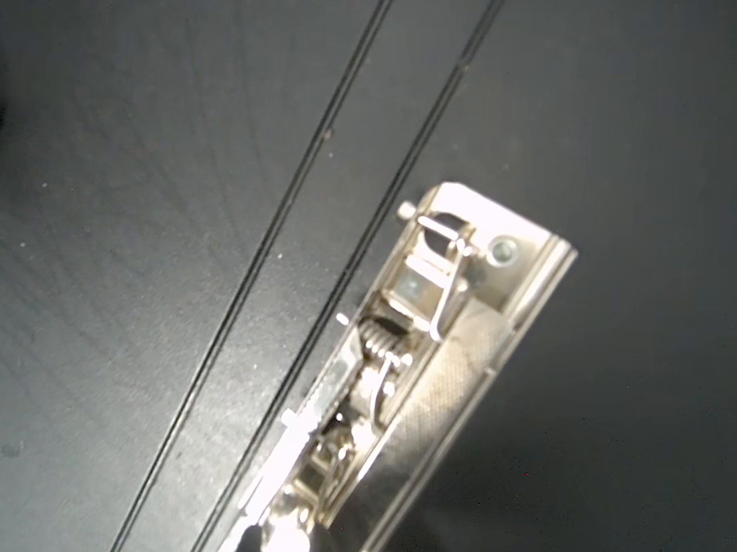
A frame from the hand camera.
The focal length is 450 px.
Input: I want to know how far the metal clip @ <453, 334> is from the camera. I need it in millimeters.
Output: around 92 mm
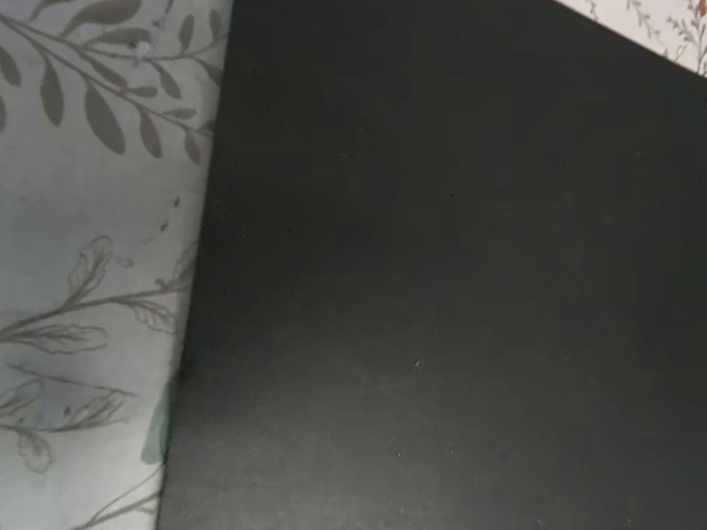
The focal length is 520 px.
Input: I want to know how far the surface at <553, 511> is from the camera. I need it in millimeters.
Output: around 177 mm
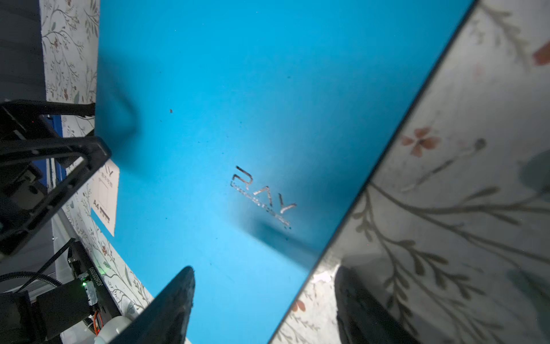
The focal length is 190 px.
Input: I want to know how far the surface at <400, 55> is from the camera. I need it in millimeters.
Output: around 72 mm
